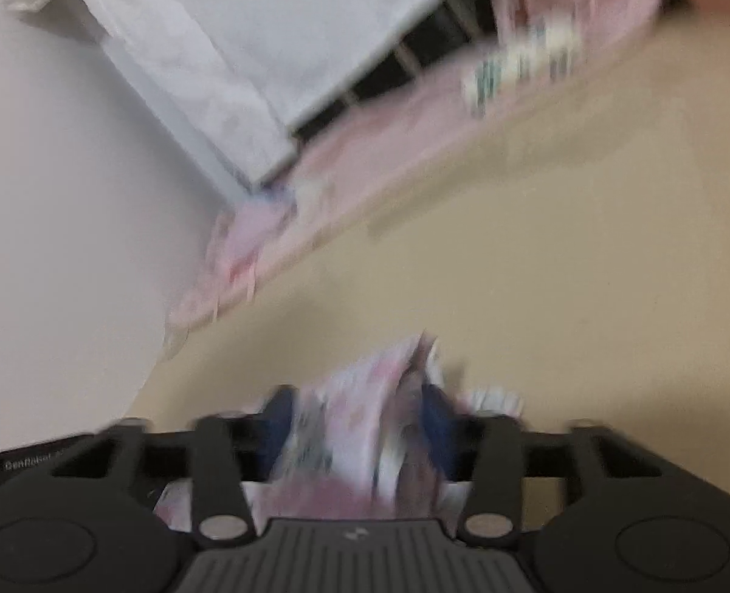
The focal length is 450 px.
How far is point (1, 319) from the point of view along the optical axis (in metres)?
0.46

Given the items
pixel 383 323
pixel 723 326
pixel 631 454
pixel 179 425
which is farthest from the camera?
pixel 179 425

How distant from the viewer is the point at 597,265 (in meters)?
0.20

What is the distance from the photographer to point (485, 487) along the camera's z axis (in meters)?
0.07

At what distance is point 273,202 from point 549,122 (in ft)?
1.38

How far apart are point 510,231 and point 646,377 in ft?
0.51

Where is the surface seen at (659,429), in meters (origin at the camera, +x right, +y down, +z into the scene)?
(0.096, 0.044, 0.120)

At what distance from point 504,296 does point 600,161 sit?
0.411ft

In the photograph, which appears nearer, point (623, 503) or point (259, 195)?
point (623, 503)

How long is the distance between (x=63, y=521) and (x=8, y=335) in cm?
60.1

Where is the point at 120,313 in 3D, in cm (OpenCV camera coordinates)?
(-38.6, 2.8, 64.2)

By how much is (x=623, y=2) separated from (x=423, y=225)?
378 millimetres

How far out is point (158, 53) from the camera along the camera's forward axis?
0.67m

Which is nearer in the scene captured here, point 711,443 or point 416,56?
point 711,443

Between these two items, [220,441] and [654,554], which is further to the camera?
[220,441]

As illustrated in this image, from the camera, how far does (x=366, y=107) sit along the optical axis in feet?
2.54

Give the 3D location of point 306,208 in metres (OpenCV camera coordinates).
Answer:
(-0.080, -0.120, 0.605)

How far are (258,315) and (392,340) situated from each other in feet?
0.85

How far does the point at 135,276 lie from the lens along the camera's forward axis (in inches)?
27.46

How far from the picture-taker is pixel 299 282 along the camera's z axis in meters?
0.48

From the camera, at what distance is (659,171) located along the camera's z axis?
215 mm

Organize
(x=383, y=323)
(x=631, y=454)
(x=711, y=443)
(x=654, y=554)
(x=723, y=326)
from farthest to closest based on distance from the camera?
1. (x=383, y=323)
2. (x=723, y=326)
3. (x=711, y=443)
4. (x=631, y=454)
5. (x=654, y=554)

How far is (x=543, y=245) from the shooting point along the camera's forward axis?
0.24 m
